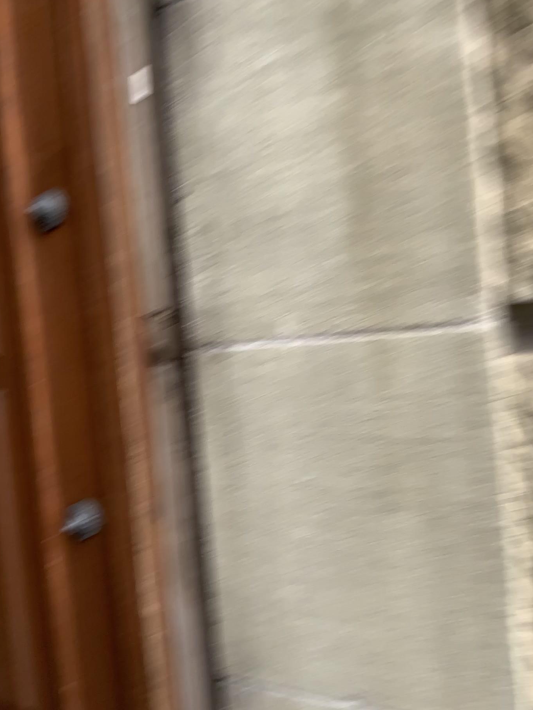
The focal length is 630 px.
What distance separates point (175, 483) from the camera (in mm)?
1037

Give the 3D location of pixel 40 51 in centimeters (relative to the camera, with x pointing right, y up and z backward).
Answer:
(-37, 50, -105)

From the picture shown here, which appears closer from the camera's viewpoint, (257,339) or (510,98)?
(510,98)

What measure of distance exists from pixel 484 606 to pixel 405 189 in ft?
1.73

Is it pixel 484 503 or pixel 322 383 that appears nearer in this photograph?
pixel 484 503

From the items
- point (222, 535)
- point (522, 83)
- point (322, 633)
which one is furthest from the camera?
point (222, 535)

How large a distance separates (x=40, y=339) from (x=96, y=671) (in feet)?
1.89

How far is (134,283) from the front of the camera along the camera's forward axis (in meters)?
1.00

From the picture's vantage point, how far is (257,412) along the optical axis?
2.98 feet

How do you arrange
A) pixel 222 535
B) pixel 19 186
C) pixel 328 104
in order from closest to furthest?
pixel 328 104, pixel 222 535, pixel 19 186

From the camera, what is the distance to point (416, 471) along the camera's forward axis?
2.63ft

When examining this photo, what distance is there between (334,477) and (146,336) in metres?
0.38

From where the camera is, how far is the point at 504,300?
752 millimetres

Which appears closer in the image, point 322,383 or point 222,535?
point 322,383

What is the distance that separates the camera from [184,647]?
104cm

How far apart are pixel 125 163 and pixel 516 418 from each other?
0.70m

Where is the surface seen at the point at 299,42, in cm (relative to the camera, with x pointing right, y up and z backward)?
(4, 42, -84)

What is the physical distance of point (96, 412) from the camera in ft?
3.40

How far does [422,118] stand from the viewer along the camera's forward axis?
2.52 feet

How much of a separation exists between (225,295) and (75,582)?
0.57 meters

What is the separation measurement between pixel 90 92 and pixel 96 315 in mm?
343

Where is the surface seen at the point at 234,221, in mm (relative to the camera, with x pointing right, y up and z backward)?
(-46, 191, -903)

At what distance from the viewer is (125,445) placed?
3.22 ft
